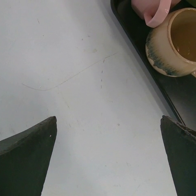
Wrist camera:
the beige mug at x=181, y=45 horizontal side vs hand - Right.
